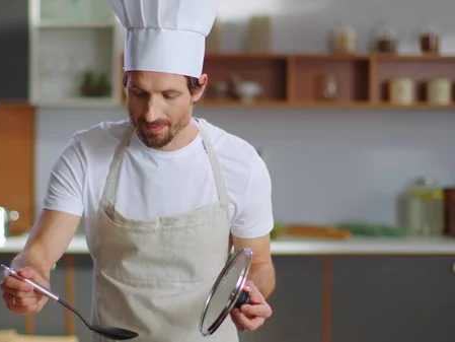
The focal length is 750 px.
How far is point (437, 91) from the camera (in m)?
3.852
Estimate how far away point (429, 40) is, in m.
3.867
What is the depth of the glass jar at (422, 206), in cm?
394.3
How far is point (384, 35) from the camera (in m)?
3.883
